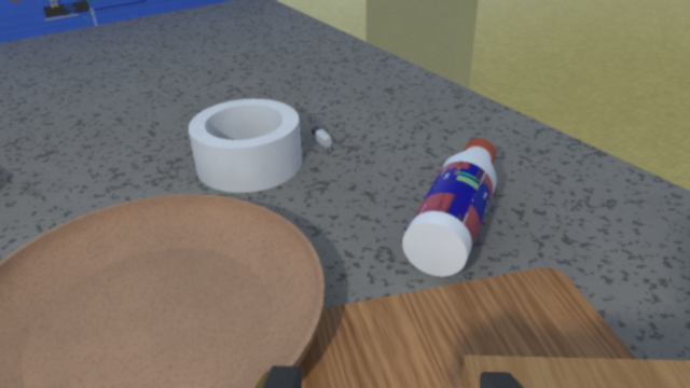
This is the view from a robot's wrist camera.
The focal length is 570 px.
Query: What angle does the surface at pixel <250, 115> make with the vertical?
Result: 0°.
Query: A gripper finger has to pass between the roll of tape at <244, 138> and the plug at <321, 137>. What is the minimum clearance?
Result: 1.0 inches.
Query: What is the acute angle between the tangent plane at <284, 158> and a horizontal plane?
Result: 90°.
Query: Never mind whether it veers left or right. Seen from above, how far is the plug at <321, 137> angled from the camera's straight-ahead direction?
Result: 27°.
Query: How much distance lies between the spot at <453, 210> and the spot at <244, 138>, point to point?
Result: 10.8 inches.
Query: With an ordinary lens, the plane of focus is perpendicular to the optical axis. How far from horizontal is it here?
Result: 56°.
